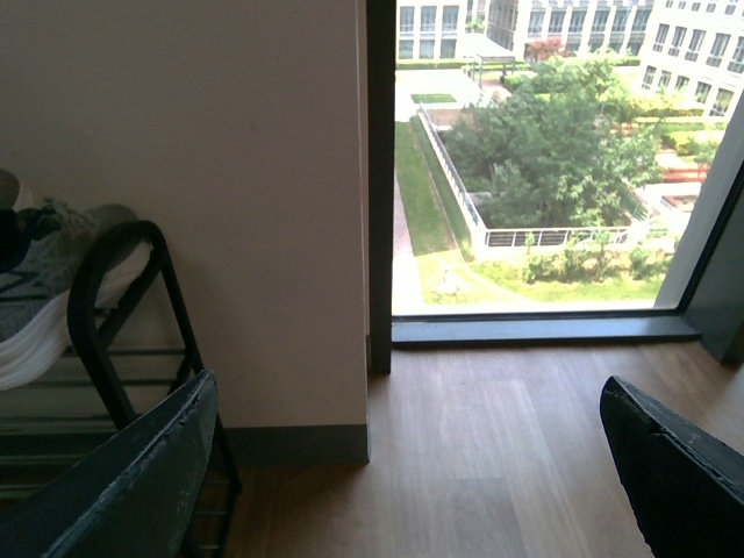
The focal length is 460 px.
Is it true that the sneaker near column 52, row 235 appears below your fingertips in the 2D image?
No.
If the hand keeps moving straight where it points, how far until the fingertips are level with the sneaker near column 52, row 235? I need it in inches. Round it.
The sneaker near column 52, row 235: 12 in.
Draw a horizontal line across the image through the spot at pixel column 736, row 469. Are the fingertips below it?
No.
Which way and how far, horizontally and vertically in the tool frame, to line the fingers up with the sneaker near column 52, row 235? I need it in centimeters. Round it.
Shift 30 cm to the left and 10 cm down.
